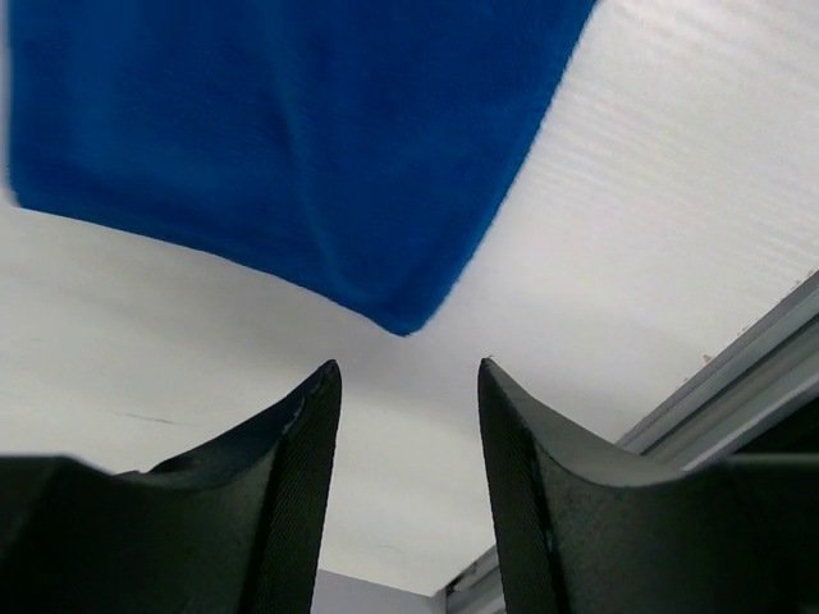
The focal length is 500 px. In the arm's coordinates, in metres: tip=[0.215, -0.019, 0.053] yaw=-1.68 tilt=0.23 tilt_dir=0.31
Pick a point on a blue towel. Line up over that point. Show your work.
Blue towel: at (334, 146)
Spot straight below the gripper: (416, 285)
Offset right in the picture ≈ -0.024 m
Offset up in the picture ≈ 0.054 m
Picture right, in the arm's axes = (cos(yaw), sin(yaw)) = (cos(-1.68), sin(-1.68)) = (-0.109, -0.994)
Picture up, in the arm's axes = (-sin(yaw), cos(yaw)) = (0.994, -0.109)
Move = offset right · picture right + offset up · picture up = -0.024 · (-0.109, -0.994) + 0.054 · (0.994, -0.109) = (0.056, 0.018) m
Goal = tip + move = (0.215, -0.019) + (0.056, 0.018) = (0.271, -0.001) m
Distance to move = √(0.056² + 0.018²) = 0.059 m
Lined up before the move (within 0.02 m)? 0.059 ≥ 0.02, so no
